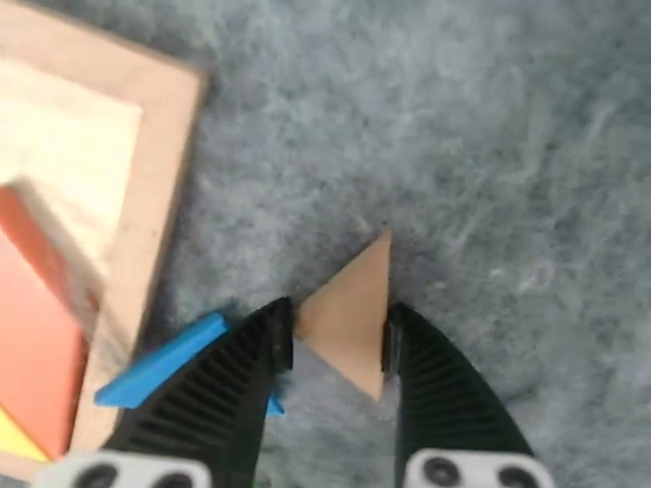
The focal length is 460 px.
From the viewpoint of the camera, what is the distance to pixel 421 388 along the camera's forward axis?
0.311ft

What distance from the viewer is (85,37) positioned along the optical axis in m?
0.090

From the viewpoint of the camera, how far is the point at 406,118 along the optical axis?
0.345ft

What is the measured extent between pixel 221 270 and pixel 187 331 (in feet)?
0.060

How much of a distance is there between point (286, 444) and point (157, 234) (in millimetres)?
75

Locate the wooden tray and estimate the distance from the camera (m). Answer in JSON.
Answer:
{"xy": [161, 153], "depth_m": 0.099}

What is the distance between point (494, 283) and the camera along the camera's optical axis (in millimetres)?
119

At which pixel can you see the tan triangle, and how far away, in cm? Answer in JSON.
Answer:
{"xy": [351, 300], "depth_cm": 11.4}

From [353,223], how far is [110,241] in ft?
0.191

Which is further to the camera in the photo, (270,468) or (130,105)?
(270,468)

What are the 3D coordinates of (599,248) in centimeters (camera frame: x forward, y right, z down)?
(11.6, 6.6, 0.1)

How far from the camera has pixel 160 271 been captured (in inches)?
4.57

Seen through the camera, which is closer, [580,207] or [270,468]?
[580,207]

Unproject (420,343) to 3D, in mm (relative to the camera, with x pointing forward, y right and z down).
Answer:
(108, 20, 23)

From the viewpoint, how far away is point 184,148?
0.099 metres

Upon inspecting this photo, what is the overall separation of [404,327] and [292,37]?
0.234 ft

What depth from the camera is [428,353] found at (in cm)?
10.5

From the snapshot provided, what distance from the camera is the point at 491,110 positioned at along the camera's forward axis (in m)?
0.105
